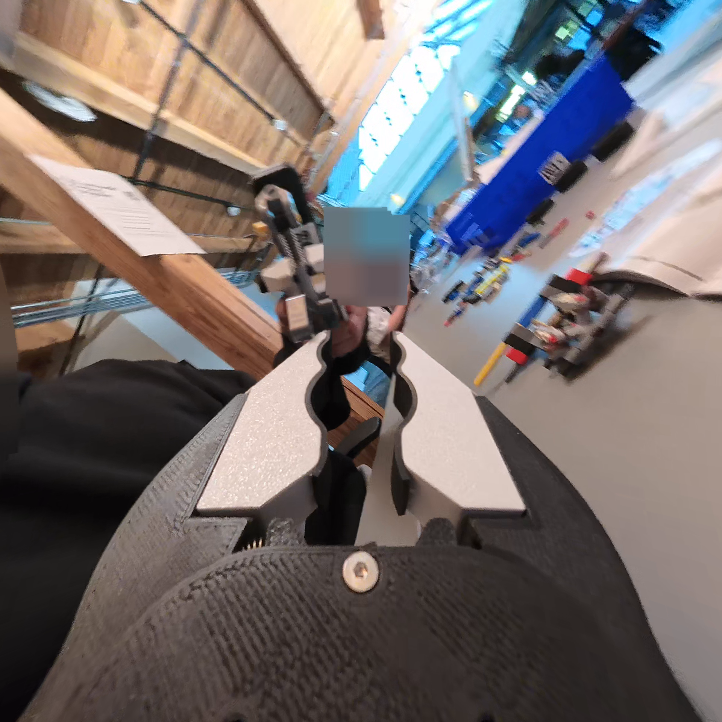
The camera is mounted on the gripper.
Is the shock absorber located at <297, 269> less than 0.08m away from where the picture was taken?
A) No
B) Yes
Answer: A) No
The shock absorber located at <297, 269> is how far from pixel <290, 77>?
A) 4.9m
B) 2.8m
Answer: A) 4.9m
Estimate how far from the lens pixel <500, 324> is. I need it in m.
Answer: 0.3m
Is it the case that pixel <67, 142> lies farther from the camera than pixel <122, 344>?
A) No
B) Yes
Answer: A) No
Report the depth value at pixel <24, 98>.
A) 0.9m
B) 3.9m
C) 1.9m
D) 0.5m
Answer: C) 1.9m
